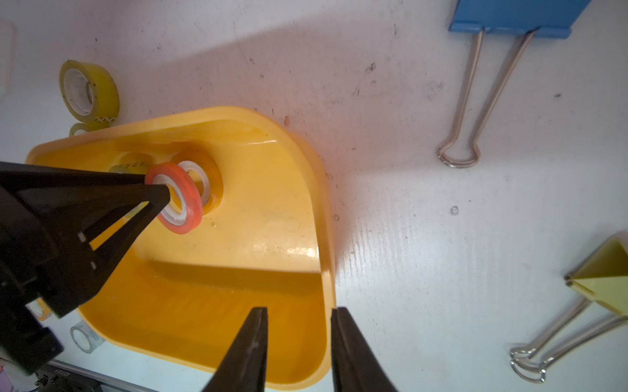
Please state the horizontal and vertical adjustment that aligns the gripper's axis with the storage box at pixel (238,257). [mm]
left by 66 mm / down by 55 mm
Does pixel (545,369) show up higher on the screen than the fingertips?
no
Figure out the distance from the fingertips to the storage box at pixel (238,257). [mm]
roughly 132 mm
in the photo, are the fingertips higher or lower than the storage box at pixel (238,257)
lower
